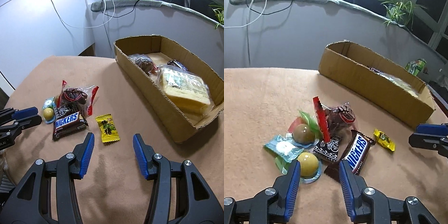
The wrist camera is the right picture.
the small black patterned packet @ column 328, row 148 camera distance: 16.8 centimeters
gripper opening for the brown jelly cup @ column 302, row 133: 2.6 centimeters
